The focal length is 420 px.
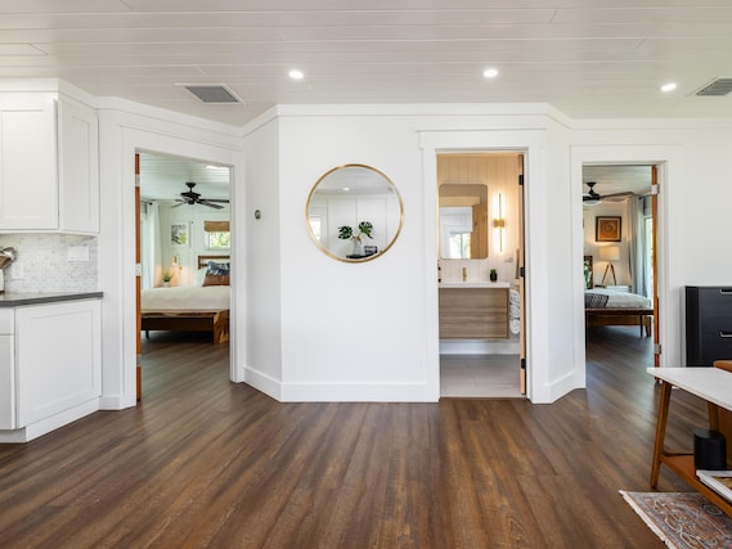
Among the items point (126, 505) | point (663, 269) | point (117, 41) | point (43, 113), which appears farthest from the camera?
point (663, 269)

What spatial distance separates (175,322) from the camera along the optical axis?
619 cm

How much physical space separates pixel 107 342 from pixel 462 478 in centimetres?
285

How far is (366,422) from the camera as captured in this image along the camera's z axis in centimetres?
299

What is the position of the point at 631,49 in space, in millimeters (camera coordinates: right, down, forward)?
(1635, -1387, 2547)

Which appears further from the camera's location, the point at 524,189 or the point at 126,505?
the point at 524,189

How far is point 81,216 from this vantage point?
324 cm

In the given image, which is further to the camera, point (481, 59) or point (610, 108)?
point (610, 108)

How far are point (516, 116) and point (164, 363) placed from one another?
4.55m

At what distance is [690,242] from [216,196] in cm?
767

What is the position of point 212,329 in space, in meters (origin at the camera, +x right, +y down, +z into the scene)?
(-2.21, 0.80, 6.15)

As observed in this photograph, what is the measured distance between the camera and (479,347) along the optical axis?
5.20 m

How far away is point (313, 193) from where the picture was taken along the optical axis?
347 centimetres

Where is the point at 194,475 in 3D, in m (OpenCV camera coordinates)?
(-0.92, 1.08, 2.29)

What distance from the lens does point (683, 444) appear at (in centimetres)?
256

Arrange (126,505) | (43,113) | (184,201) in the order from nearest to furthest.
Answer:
(126,505) < (43,113) < (184,201)

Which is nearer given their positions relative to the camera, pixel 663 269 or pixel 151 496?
pixel 151 496

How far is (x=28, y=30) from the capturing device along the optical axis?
2.41 m

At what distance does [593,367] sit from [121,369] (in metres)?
4.58

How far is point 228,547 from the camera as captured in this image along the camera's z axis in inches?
66.3

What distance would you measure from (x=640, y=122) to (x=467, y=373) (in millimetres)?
2874

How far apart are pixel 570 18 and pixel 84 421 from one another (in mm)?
4103

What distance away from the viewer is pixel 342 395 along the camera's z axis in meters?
3.46
